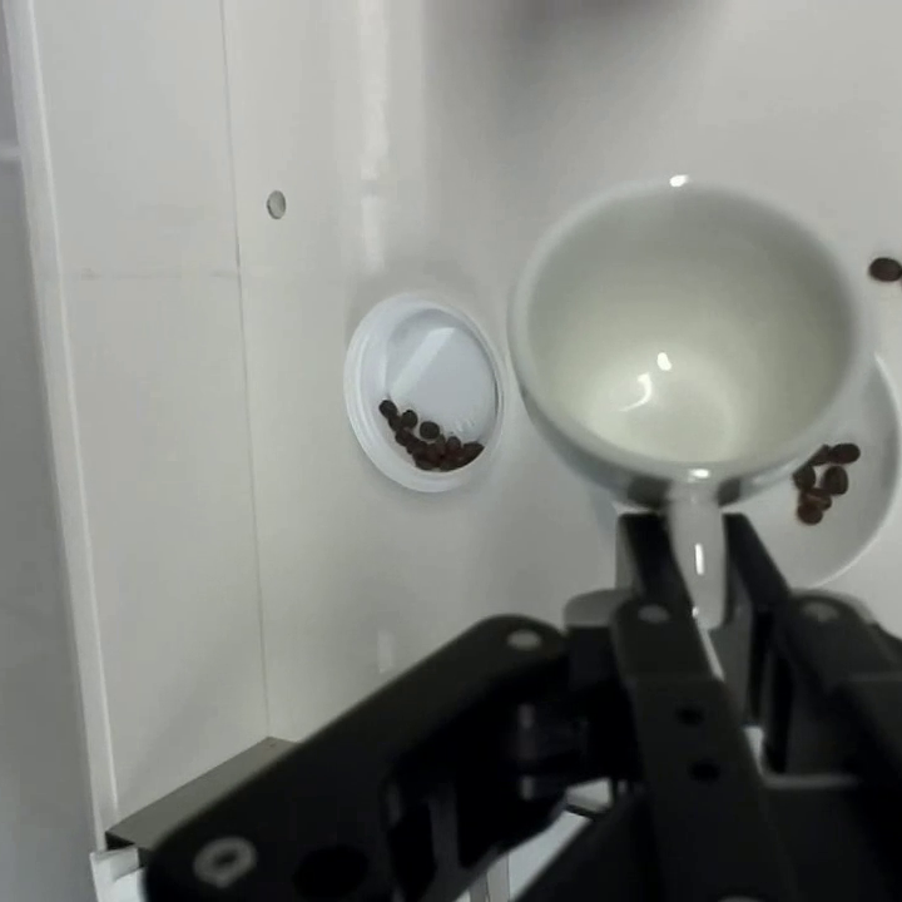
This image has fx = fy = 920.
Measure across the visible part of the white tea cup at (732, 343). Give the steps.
Physical span ≈ 5.9 cm
Edges: (579, 473), (834, 258)
Span in the image = √((834 - 579)² + (473 - 258)²) = 334 px
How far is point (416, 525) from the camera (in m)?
0.463
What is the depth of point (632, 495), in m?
0.159
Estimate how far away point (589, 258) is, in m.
0.171
